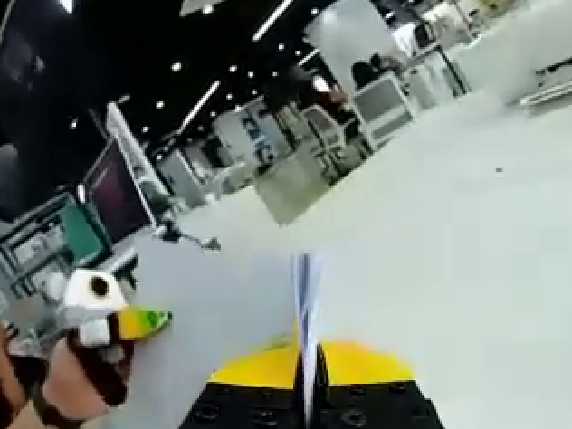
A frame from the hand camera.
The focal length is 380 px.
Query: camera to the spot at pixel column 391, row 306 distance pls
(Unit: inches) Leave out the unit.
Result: 13.0
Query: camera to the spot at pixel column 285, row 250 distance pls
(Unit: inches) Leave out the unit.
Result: 26.9
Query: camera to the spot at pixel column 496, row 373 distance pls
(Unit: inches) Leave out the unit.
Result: 7.5
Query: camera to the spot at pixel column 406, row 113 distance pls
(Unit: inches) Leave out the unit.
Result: 115.6
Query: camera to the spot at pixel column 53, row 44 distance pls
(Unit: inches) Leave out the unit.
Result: 26.8
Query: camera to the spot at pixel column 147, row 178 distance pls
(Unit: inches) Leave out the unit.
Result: 135.6
